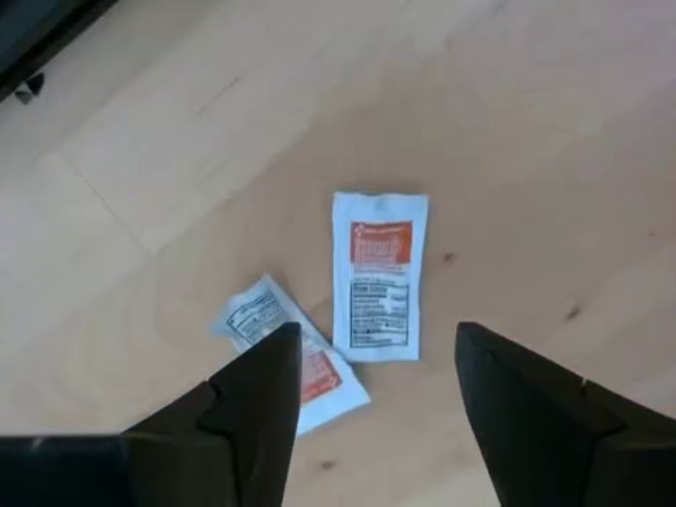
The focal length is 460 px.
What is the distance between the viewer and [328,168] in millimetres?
148

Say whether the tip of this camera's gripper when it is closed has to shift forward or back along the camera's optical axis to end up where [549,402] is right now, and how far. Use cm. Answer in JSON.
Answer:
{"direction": "back", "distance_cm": 4.2}

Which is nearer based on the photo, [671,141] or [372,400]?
[671,141]

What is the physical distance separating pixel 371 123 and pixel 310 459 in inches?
5.21

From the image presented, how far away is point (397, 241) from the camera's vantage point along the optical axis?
0.507 feet

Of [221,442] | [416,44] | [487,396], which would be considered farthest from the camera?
[416,44]

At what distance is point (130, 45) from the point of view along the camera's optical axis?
13.8 cm

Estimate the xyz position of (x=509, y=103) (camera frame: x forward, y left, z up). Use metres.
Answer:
(0.141, -0.053, 0.046)

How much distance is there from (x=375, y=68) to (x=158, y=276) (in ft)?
0.333

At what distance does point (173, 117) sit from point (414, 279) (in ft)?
0.313

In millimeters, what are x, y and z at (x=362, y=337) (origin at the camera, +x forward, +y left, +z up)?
(166, -9, -30)

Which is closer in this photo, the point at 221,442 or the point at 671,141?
the point at 221,442

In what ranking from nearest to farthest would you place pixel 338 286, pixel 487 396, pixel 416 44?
1. pixel 487 396
2. pixel 416 44
3. pixel 338 286

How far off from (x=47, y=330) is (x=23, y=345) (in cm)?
1.3

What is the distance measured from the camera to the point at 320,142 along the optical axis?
146 mm

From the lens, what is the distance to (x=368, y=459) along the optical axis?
18.2 centimetres

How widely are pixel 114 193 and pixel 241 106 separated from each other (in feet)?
0.173

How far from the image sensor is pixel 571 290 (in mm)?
159

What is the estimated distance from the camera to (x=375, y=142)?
0.145 metres

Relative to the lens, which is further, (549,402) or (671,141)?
(671,141)

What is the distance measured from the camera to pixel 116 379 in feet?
0.572

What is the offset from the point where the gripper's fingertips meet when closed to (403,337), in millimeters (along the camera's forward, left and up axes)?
(56, -14, -10)

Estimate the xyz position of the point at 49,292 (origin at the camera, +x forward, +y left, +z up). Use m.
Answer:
(0.164, 0.105, -0.014)

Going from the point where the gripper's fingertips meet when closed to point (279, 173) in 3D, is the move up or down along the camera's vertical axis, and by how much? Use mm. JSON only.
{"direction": "up", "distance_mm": 46}

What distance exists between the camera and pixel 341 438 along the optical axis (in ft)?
0.590

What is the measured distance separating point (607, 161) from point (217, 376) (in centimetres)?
13.6

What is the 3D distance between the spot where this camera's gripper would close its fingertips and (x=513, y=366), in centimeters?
3.7
